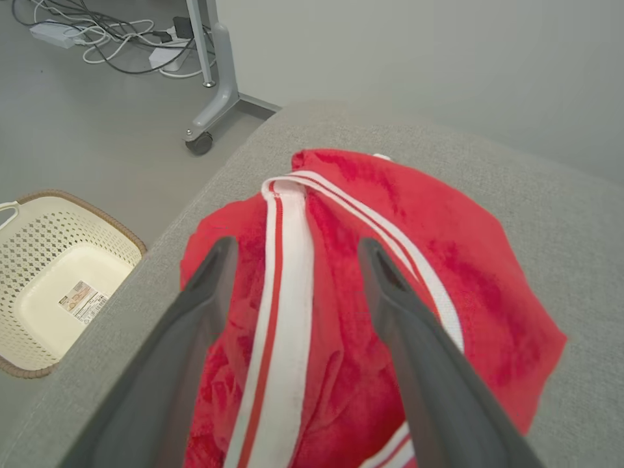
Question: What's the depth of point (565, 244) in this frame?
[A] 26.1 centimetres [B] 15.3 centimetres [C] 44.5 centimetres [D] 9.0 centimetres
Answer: A

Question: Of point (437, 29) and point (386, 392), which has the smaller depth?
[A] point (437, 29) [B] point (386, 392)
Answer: B

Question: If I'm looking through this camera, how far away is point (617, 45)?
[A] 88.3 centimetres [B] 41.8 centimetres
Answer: B

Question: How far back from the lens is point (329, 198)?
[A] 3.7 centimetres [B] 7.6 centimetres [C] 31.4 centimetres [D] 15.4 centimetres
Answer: D

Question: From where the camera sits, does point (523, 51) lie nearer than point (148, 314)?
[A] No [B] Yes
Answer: A

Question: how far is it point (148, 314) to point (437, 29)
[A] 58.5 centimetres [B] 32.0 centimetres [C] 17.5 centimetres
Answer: A

